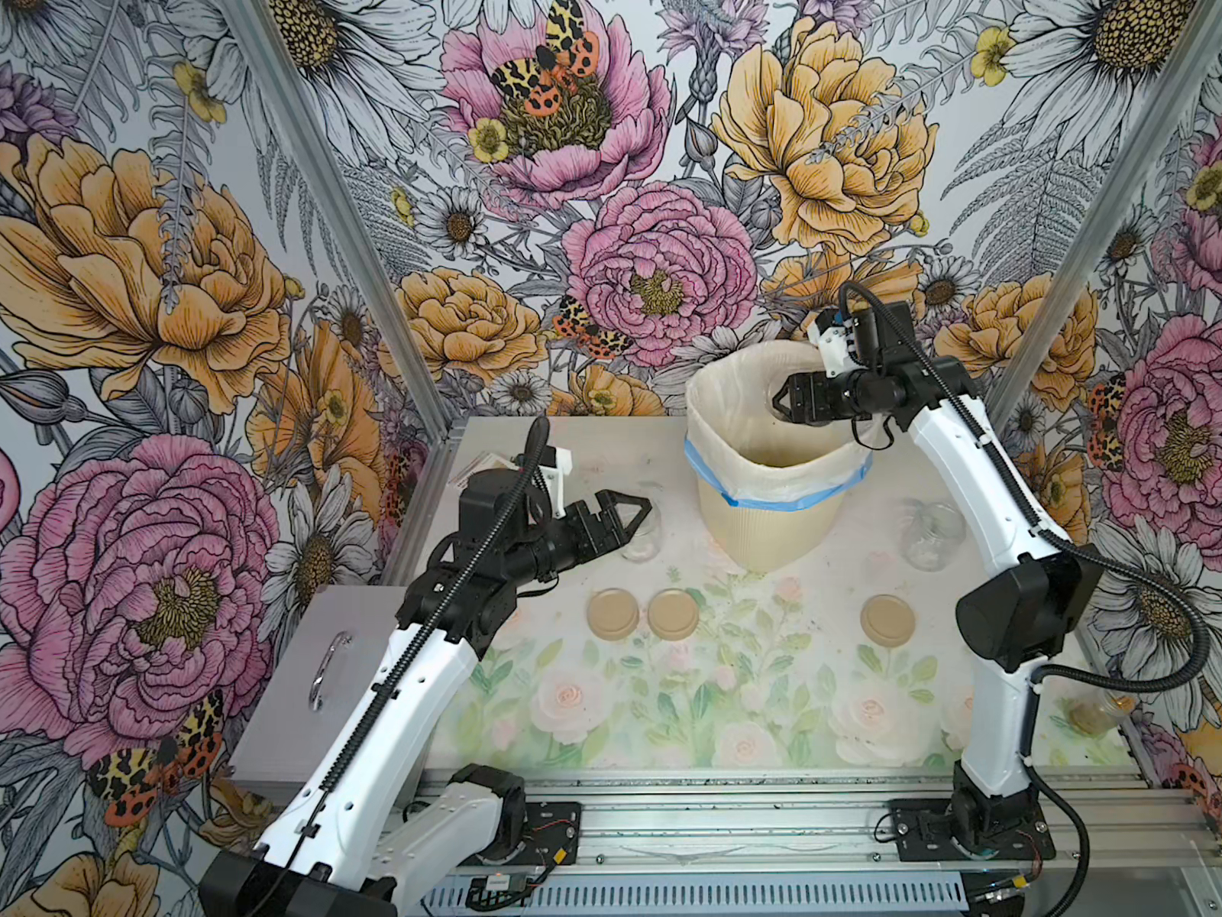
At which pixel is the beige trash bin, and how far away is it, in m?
(767, 548), 1.036 m
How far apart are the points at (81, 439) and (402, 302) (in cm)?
58.6
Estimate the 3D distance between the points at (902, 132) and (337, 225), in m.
0.871
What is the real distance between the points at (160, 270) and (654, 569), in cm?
74.4
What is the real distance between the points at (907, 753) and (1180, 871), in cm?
34.1
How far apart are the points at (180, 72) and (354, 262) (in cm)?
32.7
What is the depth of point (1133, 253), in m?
0.887
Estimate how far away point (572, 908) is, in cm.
70.9
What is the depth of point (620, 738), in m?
0.834
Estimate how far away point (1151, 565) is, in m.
0.851
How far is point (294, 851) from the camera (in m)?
0.386
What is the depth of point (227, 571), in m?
0.705
